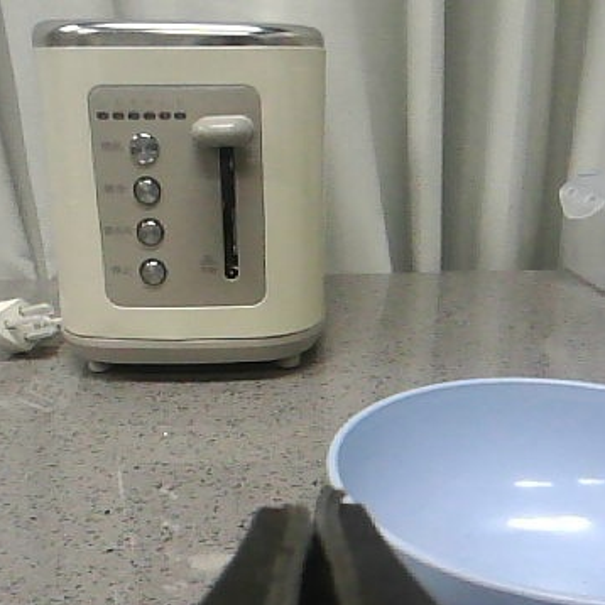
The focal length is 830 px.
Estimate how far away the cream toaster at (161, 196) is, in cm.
42.7
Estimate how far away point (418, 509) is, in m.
0.28
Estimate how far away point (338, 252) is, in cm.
68.9
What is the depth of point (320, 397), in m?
0.43
